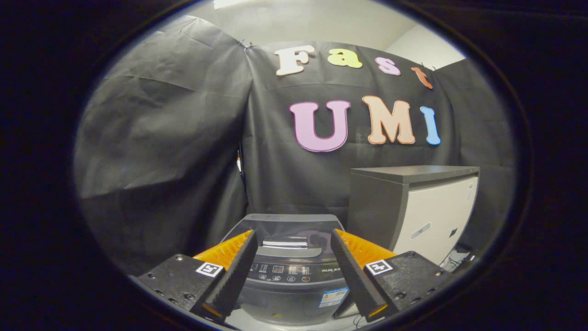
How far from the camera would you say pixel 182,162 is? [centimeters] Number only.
35
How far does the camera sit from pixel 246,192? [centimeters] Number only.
67
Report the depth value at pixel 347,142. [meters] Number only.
0.67
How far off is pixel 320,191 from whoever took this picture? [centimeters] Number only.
69
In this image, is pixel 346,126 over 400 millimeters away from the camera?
Yes.
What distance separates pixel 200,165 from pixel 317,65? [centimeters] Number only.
83
